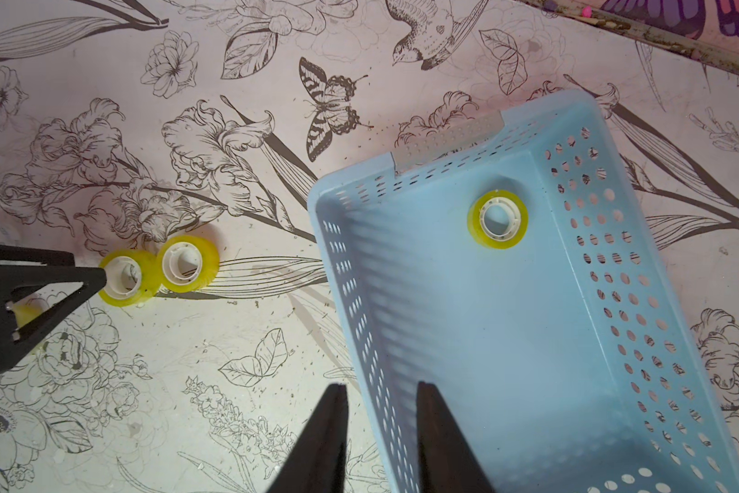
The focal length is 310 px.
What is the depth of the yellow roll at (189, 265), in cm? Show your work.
Real size ≈ 4.7 cm
Edge pixels: (183, 235), (195, 289)
Apparent size = √((195 - 183)² + (289 - 235)²) = 55 px
Distance from the camera = focal length × real size / apparent size = 310 × 4.7 / 55 = 26.5 cm
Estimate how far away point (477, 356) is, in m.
0.28
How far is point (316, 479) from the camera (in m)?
0.06
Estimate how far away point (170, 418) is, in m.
0.28
